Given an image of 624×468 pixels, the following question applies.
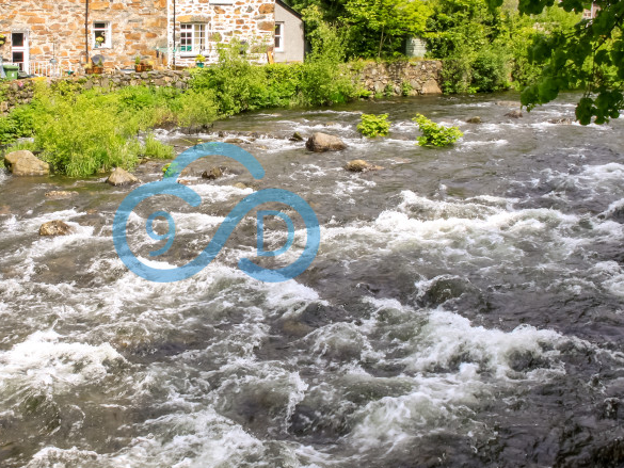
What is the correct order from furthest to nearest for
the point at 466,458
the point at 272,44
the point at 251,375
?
the point at 272,44, the point at 251,375, the point at 466,458

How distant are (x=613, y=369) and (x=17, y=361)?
7500 mm

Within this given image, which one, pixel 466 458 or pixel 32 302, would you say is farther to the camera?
pixel 32 302

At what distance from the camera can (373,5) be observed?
129 ft

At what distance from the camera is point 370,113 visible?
3301cm

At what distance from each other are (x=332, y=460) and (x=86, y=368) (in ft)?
11.9

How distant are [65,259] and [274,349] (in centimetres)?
528

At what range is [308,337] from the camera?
11552 mm

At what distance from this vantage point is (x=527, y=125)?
29650 mm

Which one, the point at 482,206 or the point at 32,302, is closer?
the point at 32,302

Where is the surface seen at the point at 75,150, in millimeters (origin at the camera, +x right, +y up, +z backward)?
(-6350, 2234, -21460)

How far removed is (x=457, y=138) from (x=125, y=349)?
55.6 feet

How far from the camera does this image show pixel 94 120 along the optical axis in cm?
2197

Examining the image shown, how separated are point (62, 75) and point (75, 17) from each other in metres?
3.96

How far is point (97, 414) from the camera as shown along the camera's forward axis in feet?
30.8

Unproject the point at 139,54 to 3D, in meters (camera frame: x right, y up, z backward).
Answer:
(-7.98, 8.30, -37.18)

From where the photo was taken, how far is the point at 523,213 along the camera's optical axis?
17.4 m

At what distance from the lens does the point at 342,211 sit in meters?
17.8

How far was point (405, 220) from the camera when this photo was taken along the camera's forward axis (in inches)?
671

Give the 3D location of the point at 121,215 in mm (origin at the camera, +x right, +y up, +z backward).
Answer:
(-4152, 392, -17535)

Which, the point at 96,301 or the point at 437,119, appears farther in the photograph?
the point at 437,119

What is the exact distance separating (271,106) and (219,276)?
2067 cm

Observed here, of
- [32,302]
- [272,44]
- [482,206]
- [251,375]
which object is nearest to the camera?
[251,375]
